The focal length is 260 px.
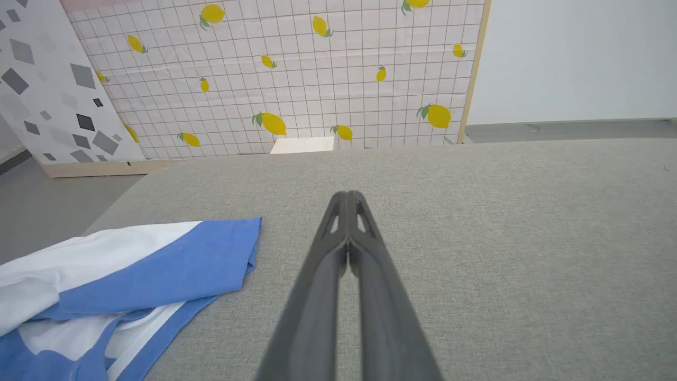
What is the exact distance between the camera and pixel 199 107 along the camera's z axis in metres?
0.918

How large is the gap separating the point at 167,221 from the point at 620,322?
0.475 meters

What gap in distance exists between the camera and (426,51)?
78.6cm

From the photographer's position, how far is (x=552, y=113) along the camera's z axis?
1.066 meters

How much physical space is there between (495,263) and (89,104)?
1314 millimetres

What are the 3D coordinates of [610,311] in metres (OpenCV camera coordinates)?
(0.221, 0.108, 0.196)

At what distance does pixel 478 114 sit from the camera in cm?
108.3

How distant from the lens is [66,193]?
1.061 m

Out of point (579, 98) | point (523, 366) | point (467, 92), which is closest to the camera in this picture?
point (523, 366)

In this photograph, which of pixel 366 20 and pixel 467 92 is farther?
pixel 467 92

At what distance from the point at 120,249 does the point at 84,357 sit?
0.299 ft

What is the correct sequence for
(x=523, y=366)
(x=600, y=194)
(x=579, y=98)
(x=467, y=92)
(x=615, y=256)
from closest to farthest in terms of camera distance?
(x=523, y=366) < (x=615, y=256) < (x=600, y=194) < (x=467, y=92) < (x=579, y=98)

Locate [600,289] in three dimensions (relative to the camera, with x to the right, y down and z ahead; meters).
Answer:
(0.226, 0.095, 0.210)

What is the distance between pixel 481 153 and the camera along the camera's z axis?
407 mm

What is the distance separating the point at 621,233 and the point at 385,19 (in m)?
0.730

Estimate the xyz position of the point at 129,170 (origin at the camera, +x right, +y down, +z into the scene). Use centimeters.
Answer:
(-91.4, -4.0, 110.4)

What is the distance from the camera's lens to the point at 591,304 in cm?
20.2

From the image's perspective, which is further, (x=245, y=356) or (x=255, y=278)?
(x=255, y=278)

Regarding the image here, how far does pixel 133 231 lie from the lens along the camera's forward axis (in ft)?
0.817

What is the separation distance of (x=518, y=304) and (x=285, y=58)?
0.837 meters

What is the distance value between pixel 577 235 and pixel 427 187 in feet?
0.528

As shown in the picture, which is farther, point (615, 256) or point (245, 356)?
point (615, 256)

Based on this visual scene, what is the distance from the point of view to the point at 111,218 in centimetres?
36.7
